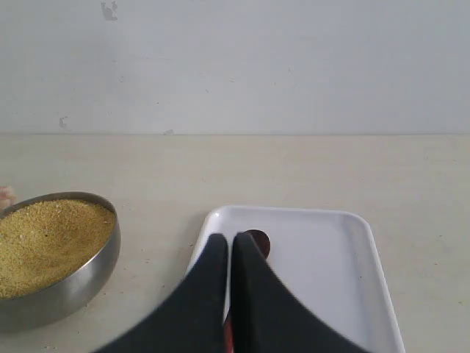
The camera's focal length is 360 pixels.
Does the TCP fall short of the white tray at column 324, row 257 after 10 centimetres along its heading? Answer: Yes.
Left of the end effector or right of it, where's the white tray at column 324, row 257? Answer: Easy: right.
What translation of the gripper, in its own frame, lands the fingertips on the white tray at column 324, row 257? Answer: You'd move 10.3 centimetres right, 16.8 centimetres down and 23.7 centimetres forward.
